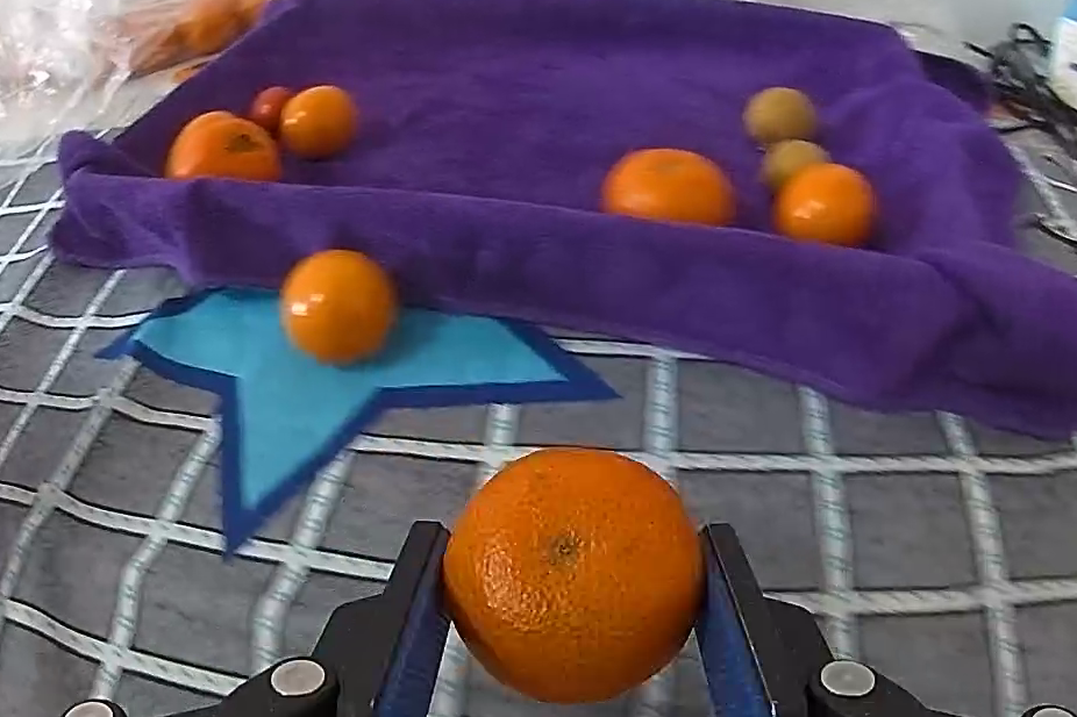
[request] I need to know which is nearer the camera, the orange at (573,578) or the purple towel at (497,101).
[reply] orange
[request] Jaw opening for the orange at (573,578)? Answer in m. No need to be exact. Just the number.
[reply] 0.04
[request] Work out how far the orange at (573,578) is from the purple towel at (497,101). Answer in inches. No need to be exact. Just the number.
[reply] 10
